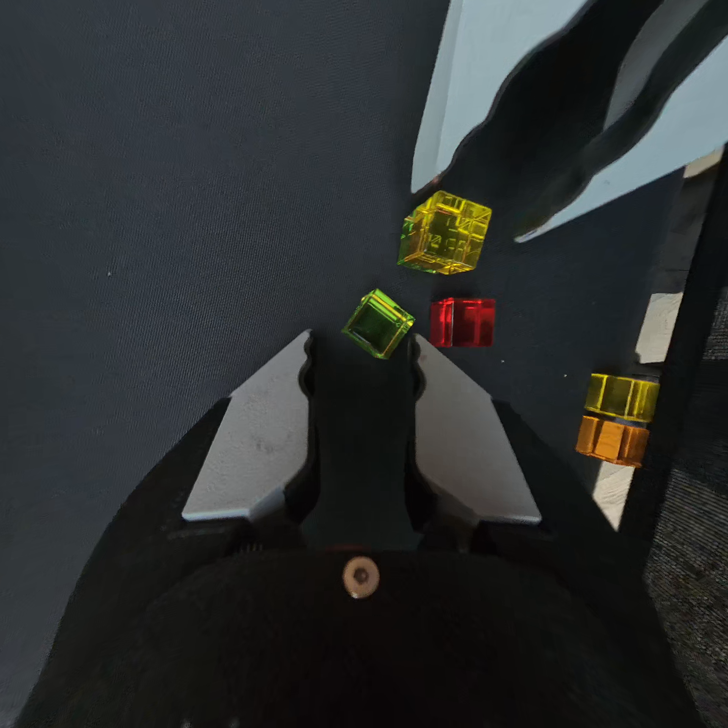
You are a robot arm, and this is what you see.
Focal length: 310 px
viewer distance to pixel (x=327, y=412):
165mm.
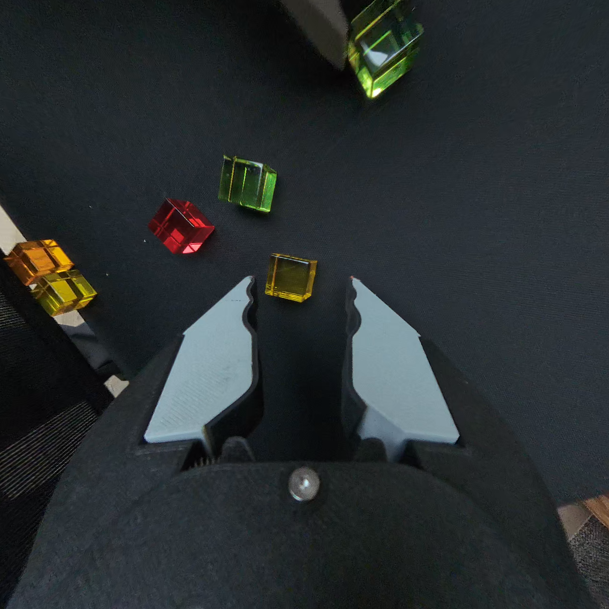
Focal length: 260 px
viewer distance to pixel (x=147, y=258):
195mm.
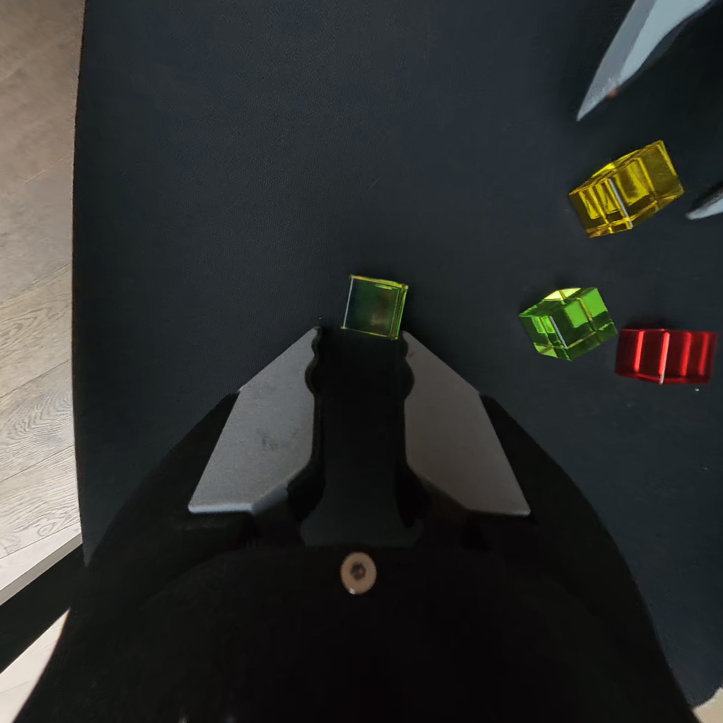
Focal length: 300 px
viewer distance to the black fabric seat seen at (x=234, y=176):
145mm.
